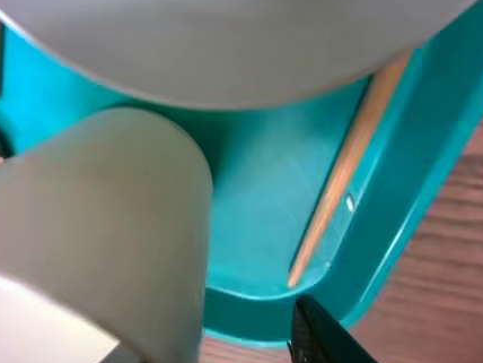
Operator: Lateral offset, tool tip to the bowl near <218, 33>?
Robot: left: 5 millimetres
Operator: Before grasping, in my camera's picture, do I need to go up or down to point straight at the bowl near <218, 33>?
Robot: up
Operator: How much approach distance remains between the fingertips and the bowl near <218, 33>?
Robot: 29 millimetres
